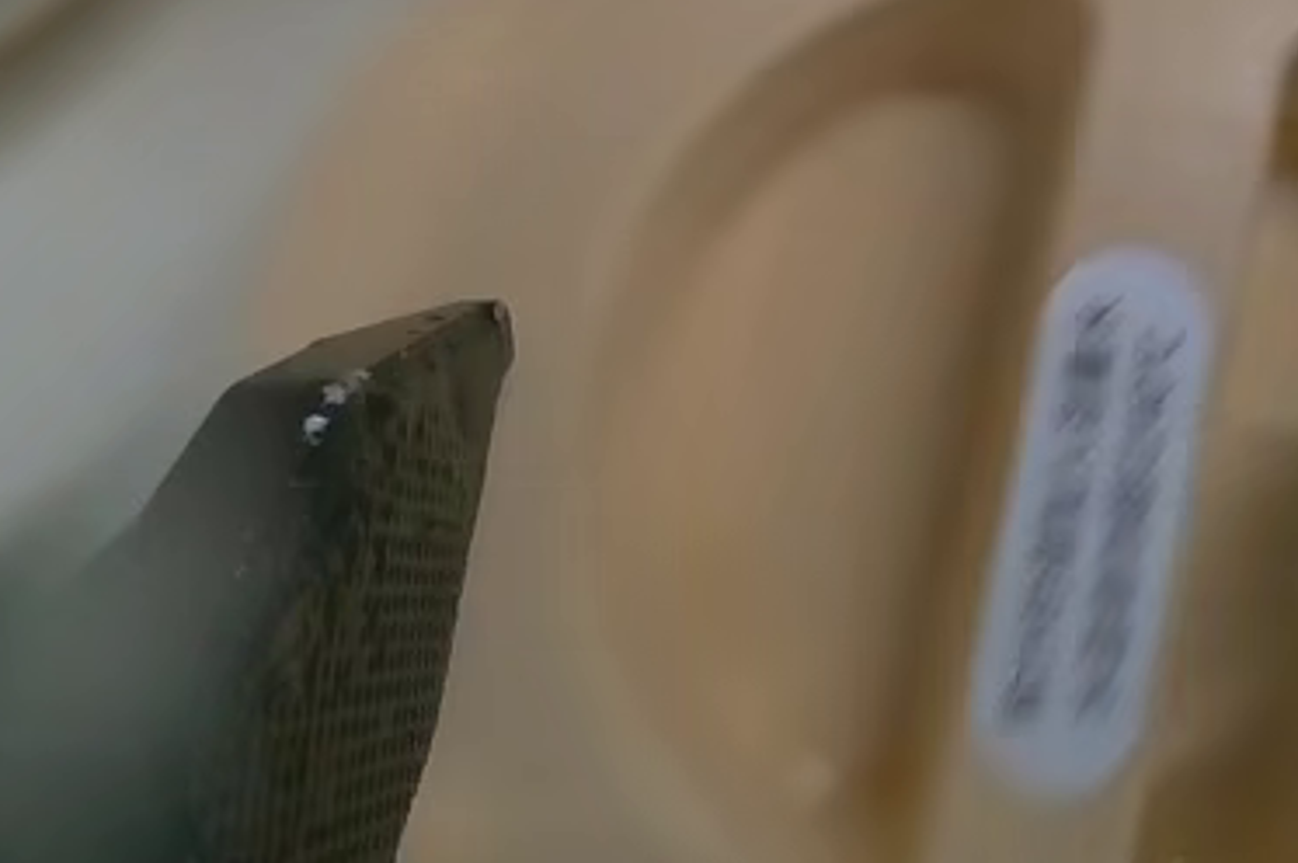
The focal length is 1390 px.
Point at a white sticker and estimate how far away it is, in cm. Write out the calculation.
Pixel: (1118, 367)
Endpoints: (1038, 796), (1146, 253)
Size in the image = sqrt((1146 - 1038)^2 + (796 - 253)^2) = 554 px
Actual size: about 3.8 cm
Distance from the camera = focal length * actual size / size in the image = 1390 * 3.8 / 554 = 9.5 cm
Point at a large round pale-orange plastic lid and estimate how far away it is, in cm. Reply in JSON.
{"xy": [979, 165], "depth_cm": 11.2}
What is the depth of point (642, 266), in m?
0.107
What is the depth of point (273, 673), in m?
0.061
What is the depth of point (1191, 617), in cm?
10.7
